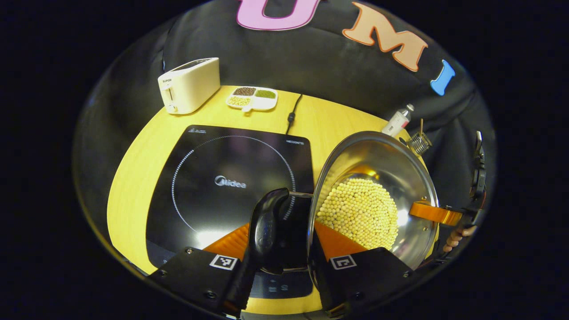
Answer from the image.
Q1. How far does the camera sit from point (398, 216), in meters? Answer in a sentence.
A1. From the viewpoint of this photo, point (398, 216) is 0.182 meters away.

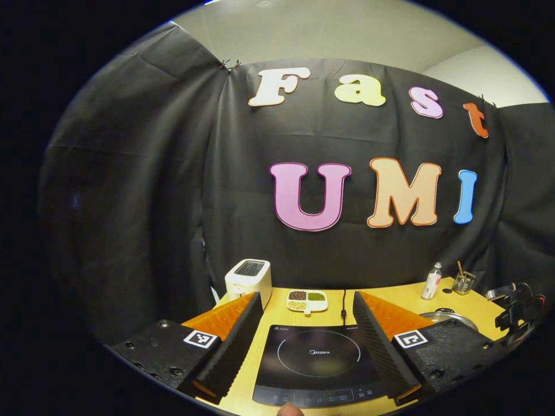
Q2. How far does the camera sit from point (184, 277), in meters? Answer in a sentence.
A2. From the viewpoint of this photo, point (184, 277) is 0.701 meters away.

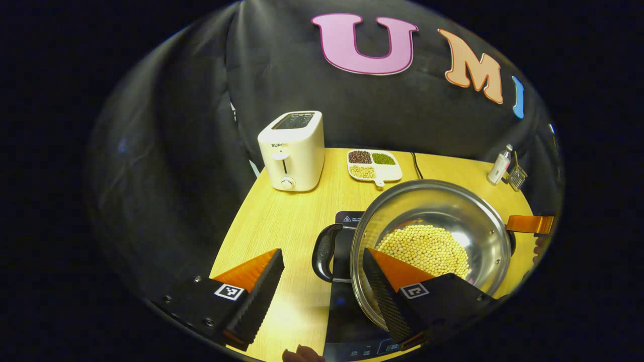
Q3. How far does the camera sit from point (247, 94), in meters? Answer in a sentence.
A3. From the viewpoint of this photo, point (247, 94) is 0.431 meters away.

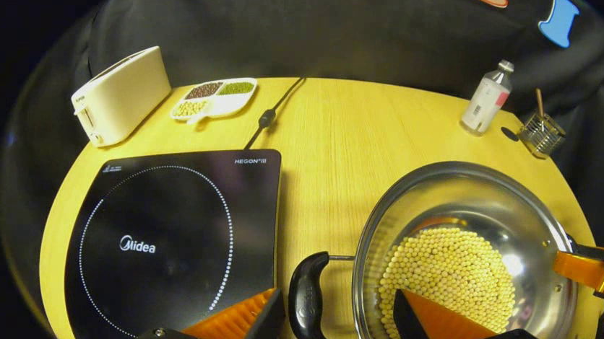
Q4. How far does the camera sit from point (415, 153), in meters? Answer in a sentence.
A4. From the viewpoint of this photo, point (415, 153) is 0.326 meters away.

